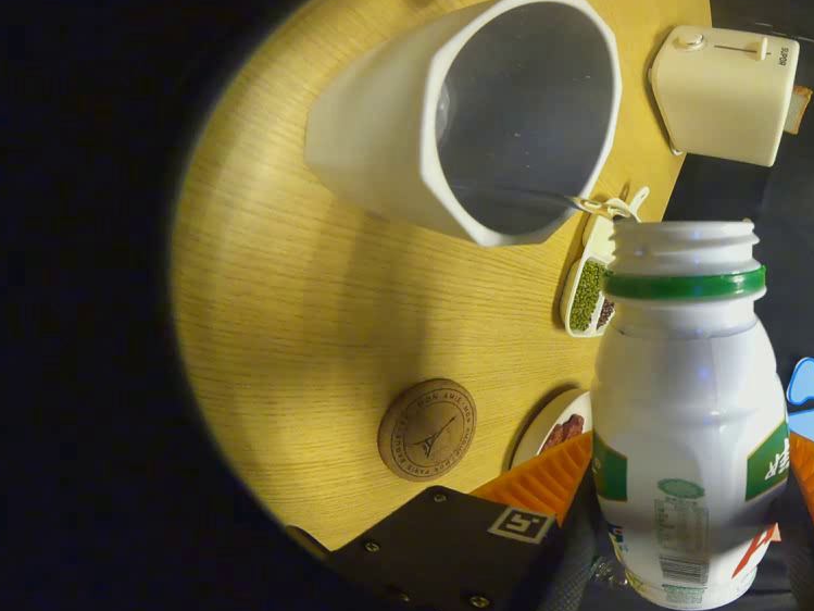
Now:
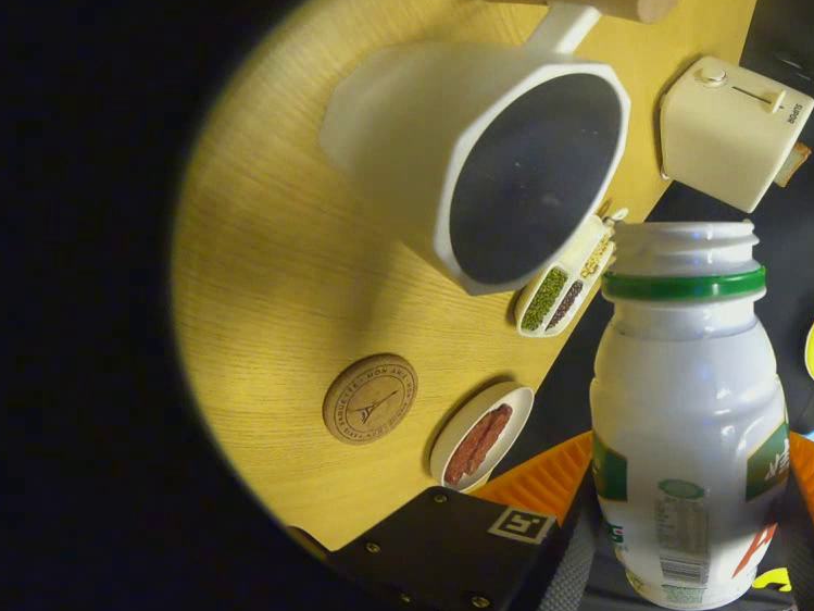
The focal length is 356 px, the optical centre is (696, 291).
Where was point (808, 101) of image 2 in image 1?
[792, 44]
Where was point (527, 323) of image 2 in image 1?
[576, 323]
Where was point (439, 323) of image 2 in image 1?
[483, 337]
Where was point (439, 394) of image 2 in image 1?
[502, 414]
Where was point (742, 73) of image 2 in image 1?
[719, 32]
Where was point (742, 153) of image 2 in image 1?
[745, 105]
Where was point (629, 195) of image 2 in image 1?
[647, 174]
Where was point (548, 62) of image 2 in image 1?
out of view
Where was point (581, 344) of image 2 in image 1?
hidden
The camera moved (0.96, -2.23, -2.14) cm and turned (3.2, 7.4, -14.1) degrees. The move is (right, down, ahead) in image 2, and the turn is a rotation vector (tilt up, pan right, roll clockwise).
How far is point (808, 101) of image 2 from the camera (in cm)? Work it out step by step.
Same point in image 1: (792, 44)
Lens distortion: too large to triangulate
Depth ~ 39.0 cm
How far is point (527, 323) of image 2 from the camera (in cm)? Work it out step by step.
Same point in image 1: (576, 323)
Lens distortion: too large to triangulate
Depth ~ 39.1 cm
